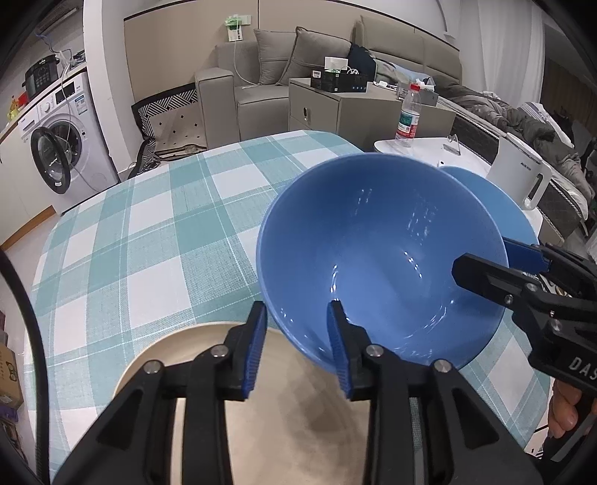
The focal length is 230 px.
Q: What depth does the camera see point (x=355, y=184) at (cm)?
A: 18.4
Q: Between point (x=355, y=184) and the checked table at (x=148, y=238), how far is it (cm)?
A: 26.2
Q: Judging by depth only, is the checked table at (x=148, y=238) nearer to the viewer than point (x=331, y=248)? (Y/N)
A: N.
